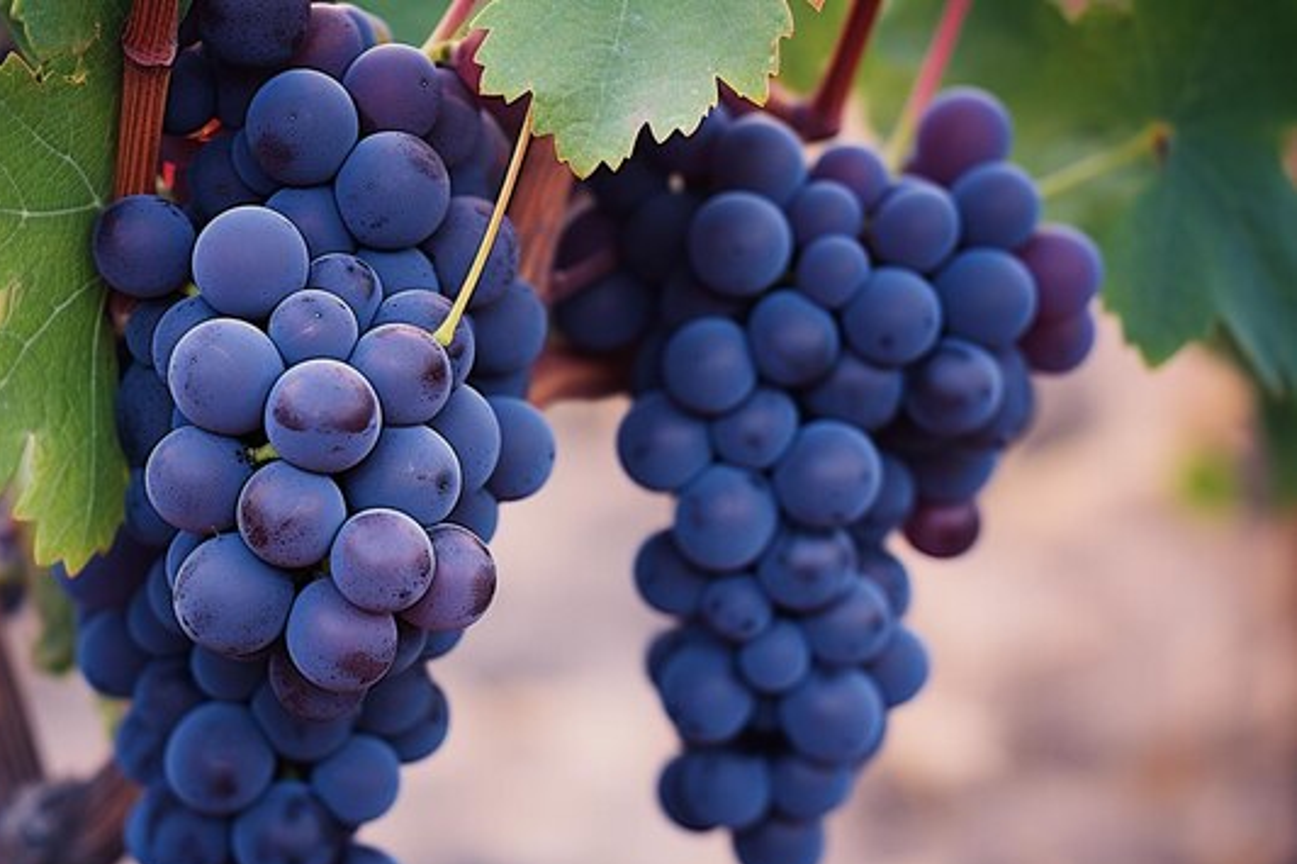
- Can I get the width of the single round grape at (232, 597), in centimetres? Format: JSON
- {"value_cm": 1.4}
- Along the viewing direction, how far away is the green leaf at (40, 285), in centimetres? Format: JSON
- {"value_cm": 33.4}
